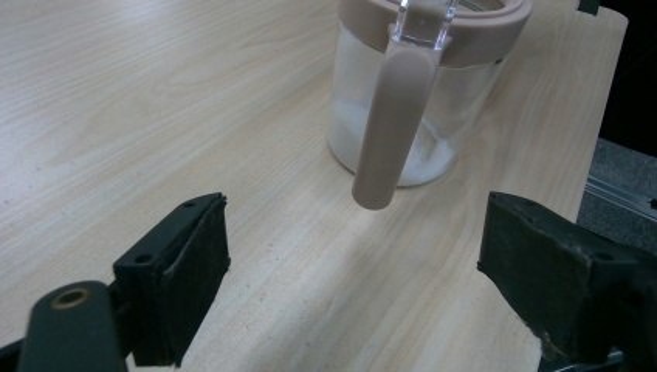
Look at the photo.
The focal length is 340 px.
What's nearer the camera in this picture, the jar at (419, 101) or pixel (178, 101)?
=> jar at (419, 101)
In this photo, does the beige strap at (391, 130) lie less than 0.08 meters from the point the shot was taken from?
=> no
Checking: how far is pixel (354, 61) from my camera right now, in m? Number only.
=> 0.148
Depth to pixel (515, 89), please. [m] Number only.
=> 0.274
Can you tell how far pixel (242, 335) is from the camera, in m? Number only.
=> 0.133
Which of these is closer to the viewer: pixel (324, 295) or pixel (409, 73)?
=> pixel (409, 73)
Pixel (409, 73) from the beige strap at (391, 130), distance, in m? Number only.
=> 0.021
